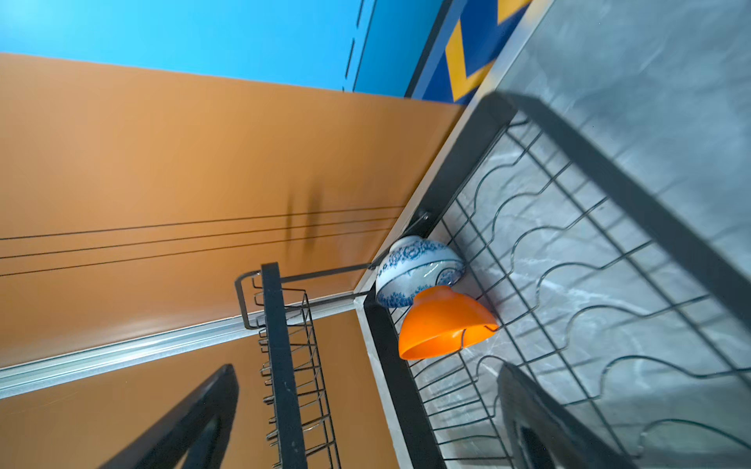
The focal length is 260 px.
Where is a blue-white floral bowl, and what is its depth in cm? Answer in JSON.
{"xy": [421, 264], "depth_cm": 28.3}
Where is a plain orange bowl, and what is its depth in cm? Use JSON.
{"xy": [444, 316], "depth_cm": 26.2}
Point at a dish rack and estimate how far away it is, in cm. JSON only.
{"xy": [616, 301], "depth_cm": 19.5}
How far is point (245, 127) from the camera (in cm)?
28.0
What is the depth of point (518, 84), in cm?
26.3
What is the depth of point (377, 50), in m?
0.26
